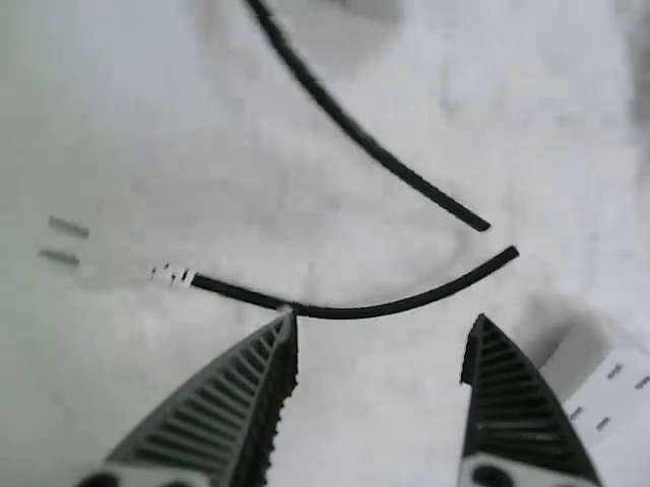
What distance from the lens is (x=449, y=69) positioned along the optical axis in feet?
0.47

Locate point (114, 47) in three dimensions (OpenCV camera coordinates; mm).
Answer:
(-64, -61, 147)

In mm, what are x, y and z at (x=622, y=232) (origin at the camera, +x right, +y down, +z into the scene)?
(110, -2, 166)

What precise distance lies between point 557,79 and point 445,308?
8.9 cm

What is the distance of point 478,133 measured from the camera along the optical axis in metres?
0.15

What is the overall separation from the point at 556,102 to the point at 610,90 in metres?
0.02

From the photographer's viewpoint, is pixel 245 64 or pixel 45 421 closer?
pixel 245 64

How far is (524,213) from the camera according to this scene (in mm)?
164

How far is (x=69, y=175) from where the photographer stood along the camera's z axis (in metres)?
0.16

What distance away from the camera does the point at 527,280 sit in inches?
6.89

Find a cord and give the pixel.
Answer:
(427, 296)

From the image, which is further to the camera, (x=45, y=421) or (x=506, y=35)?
(x=45, y=421)

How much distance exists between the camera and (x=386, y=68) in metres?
0.15

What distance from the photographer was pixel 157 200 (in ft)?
0.54

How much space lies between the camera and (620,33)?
13.9 centimetres

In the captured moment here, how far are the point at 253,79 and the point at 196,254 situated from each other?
6.6 cm

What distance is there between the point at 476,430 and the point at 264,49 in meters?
0.12
